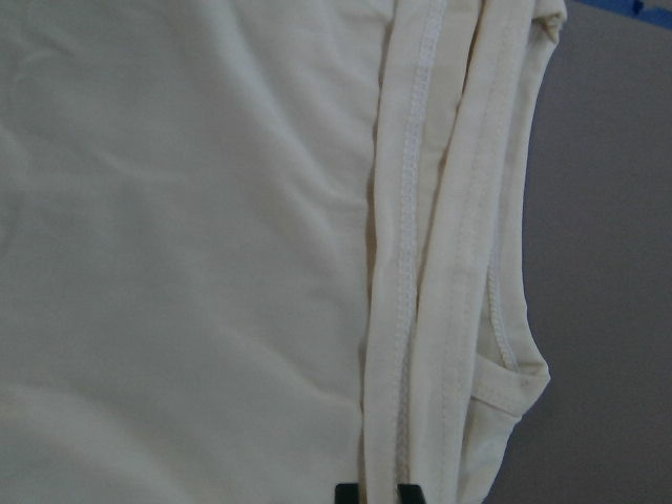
[request] Need depth of the point at column 23, row 330 from the camera.
[reply] 0.176 metres.
[request] What distance is the stitched hem seen at column 405, row 261 from the camera at?
[reply] 0.197 metres.
[request] Is the point at column 170, row 258 in excess of 0.25 metres from the lens?
[reply] No.
[request] Range to the point at column 512, row 140?
[reply] 0.215 metres.
[request] Tell me if the point at column 175, row 353 is nearer to the camera than 0.1 metres.
[reply] No.
[request] Please report the distance between the lens and the point at column 439, row 324.
[reply] 0.196 metres.
[request] The point at column 65, row 242 is how far from the camera?
[reply] 0.179 metres.
